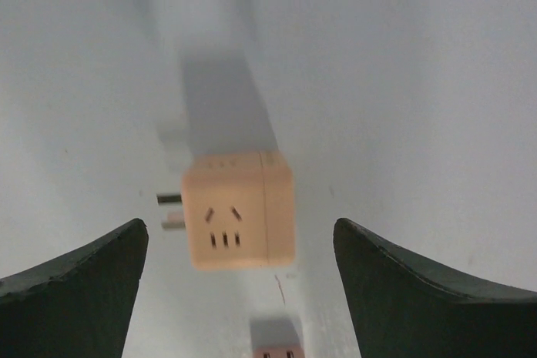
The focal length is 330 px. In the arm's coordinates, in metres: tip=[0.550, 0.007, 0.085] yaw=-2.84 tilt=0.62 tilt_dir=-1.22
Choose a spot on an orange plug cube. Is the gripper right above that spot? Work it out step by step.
Orange plug cube: at (250, 208)
Going straight down, the gripper lands at: (240, 211)
Offset right in the image ≈ 0.006 m
Offset up in the image ≈ 0.001 m
Image right, in the arm's axes = (cos(yaw), sin(yaw)) = (cos(-2.84), sin(-2.84)) = (-0.955, -0.297)
Image up, in the arm's axes = (-sin(yaw), cos(yaw)) = (0.297, -0.955)
Move = offset right × image right + offset up × image up = 0.006 × (-0.955, -0.297) + 0.001 × (0.297, -0.955) = (-0.005, -0.003) m
Target = tip + move = (0.550, 0.007) + (-0.005, -0.003) = (0.545, 0.004) m
Distance to move = √((-0.005)² + (-0.003)²) = 0.006 m
Lined up (within 0.02 m)? 0.006 < 0.02, so yes
